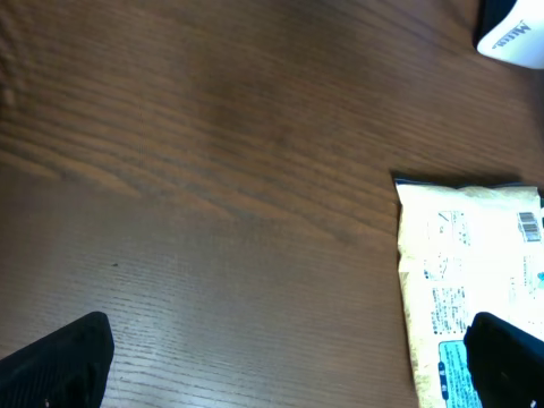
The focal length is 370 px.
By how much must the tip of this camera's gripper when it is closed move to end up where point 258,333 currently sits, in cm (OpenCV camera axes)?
(-1.3, 7.2, 20.6)

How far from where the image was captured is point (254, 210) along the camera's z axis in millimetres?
301

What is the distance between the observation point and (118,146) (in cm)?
28.5

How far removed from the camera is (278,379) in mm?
303

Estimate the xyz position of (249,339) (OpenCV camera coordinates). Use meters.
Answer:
(-0.018, 0.110, 0.300)

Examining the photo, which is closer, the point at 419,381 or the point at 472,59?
the point at 419,381

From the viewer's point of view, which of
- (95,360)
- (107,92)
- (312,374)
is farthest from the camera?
(312,374)

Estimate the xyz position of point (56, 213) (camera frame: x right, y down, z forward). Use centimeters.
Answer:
(-16.0, 0.7, 27.8)

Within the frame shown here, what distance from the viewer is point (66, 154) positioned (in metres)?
0.28

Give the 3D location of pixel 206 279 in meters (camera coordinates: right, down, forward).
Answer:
(-0.051, 0.060, 0.295)

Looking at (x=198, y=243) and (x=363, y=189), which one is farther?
(x=363, y=189)

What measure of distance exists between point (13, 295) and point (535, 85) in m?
0.49

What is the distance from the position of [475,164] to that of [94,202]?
33.0 centimetres

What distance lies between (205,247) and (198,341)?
0.07 meters

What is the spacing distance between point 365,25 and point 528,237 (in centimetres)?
22.5

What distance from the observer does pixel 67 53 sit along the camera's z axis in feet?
0.92

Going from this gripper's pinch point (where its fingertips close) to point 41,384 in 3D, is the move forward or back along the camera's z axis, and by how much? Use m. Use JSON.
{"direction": "back", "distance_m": 0.023}

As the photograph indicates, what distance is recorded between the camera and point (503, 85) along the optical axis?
1.118ft

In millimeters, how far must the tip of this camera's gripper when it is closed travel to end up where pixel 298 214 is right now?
214

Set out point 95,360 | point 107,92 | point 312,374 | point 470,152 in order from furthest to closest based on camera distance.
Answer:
1. point 470,152
2. point 312,374
3. point 107,92
4. point 95,360

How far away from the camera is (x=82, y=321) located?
0.285 feet

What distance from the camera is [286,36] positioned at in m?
0.31

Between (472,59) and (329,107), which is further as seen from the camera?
(472,59)

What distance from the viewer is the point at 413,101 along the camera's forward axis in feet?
1.07

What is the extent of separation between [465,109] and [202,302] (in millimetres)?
290

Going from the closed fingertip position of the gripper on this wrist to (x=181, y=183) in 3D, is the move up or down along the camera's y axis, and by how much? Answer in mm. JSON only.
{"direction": "up", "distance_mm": 50}

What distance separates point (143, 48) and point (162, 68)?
0.068 feet
